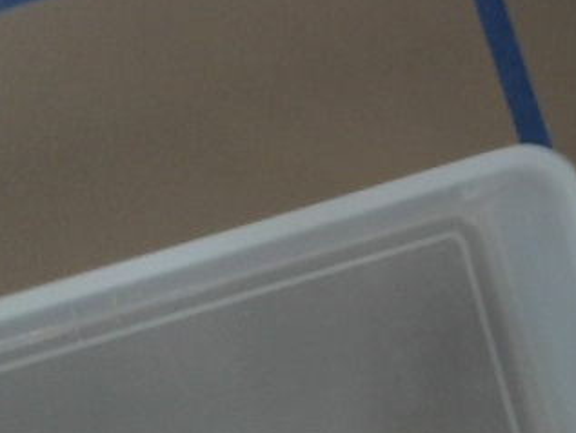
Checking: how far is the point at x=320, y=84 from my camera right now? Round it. around 11 inches
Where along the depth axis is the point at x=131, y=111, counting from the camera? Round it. around 11 inches
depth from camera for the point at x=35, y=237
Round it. around 11 inches
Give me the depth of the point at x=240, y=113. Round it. around 11 inches
